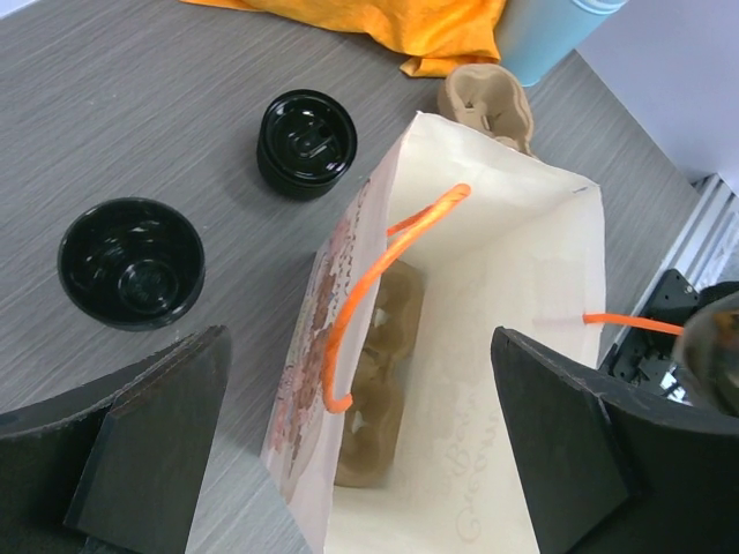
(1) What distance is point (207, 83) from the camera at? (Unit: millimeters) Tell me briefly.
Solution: Looking through the camera, point (207, 83) is about 471 mm away.
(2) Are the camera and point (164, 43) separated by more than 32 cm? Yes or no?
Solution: yes
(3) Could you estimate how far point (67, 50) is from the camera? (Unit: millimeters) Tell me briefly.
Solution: Seen from the camera, point (67, 50) lies at a depth of 432 mm.
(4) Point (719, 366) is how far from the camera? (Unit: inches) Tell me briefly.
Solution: Relative to the camera, point (719, 366) sits at a depth of 5 in.
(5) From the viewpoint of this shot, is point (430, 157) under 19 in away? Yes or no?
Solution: yes
